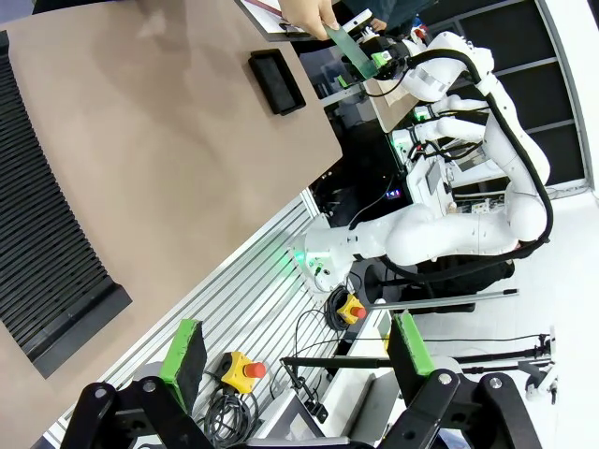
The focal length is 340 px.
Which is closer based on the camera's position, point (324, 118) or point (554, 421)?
point (324, 118)

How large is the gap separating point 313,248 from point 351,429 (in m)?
0.663

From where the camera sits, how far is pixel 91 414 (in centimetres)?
8.2

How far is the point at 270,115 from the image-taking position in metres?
0.836

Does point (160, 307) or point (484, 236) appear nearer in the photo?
point (160, 307)

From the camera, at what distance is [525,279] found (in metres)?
3.266

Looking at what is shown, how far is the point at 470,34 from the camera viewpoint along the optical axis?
3623mm

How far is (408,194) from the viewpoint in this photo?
201.9 cm

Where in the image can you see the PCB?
(348, 48)

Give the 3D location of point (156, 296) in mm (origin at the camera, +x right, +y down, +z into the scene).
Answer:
(-235, 111, 521)

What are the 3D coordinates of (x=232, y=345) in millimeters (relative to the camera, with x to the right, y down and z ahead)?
(-166, 288, 802)

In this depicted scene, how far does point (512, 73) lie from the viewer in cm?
361.0

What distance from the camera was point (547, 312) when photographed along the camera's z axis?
269.3 cm

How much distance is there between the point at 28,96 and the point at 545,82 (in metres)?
5.131

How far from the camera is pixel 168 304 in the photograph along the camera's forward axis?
534 millimetres

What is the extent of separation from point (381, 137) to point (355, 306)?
4.029ft

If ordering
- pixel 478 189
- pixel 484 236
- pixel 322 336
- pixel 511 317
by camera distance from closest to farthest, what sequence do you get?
pixel 484 236, pixel 322 336, pixel 511 317, pixel 478 189

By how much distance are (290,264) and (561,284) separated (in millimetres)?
3407
